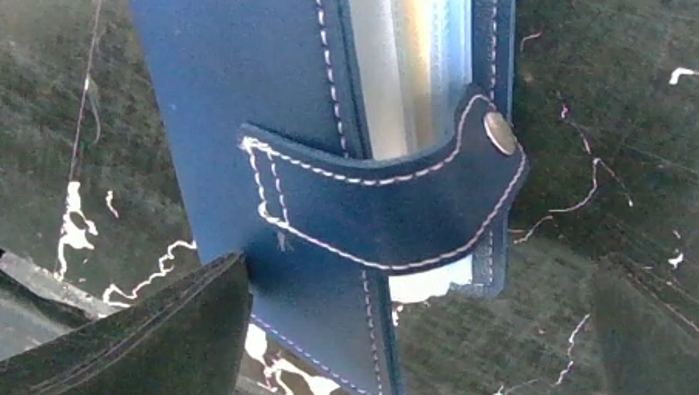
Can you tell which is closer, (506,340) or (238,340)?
(238,340)

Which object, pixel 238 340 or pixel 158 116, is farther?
pixel 158 116

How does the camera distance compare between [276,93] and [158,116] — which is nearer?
[276,93]

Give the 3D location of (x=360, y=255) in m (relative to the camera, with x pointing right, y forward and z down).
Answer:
(0.002, 0.117, 0.010)

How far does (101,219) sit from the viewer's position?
0.209 meters

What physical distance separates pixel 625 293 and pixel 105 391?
3.35 inches

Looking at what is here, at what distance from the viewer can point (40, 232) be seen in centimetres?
22.1

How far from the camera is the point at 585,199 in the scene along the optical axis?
15.0 cm

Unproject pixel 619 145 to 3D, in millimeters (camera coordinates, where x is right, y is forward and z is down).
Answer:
(59, 140, -11)

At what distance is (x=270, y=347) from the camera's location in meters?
0.216

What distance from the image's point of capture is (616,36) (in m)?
0.128

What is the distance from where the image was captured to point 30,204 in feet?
0.708

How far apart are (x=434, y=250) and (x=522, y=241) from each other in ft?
0.188

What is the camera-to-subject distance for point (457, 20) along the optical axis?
12.3 cm

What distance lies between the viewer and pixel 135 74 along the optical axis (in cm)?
17.5

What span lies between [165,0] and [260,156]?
3.3 centimetres

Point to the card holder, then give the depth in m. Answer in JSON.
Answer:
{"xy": [304, 99], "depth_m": 0.109}
